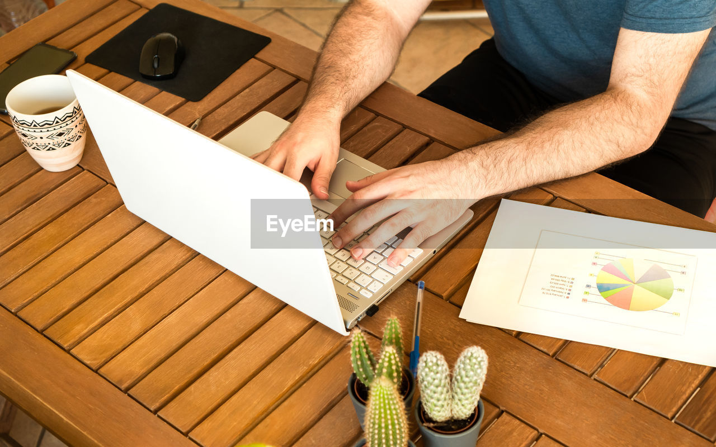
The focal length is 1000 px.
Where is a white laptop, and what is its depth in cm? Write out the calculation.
Location: (244, 204)
Opposite edges: (66, 73), (390, 290)
Apparent size = sqrt((390 - 66)^2 + (290 - 73)^2) = 390 px
True size: about 38.7 cm
Distance from the camera = focal length * true size / apparent size = 1000 * 38.7 / 390 = 99.2 cm
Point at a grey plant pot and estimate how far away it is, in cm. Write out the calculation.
Location: (362, 405)
Opposite edges: (351, 401), (414, 388)
Apparent size = sqrt((414 - 351)^2 + (401 - 388)^2) = 64 px
True size: about 5.7 cm
Distance from the camera = focal length * true size / apparent size = 1000 * 5.7 / 64 = 89.1 cm
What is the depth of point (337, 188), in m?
1.144
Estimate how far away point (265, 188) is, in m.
0.890
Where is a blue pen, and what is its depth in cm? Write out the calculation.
Location: (417, 329)
Opposite edges: (413, 376), (421, 281)
Apparent size = sqrt((421 - 413)^2 + (376 - 281)^2) = 95 px
True size: about 9.1 cm
Distance from the camera = focal length * true size / apparent size = 1000 * 9.1 / 95 = 95.8 cm
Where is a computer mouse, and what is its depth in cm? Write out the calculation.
Location: (161, 56)
Opposite edges: (147, 79), (174, 35)
Apparent size = sqrt((174 - 147)^2 + (79 - 35)^2) = 52 px
True size: about 6.6 cm
Distance from the camera = focal length * true size / apparent size = 1000 * 6.6 / 52 = 126.9 cm
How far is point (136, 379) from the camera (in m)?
0.967
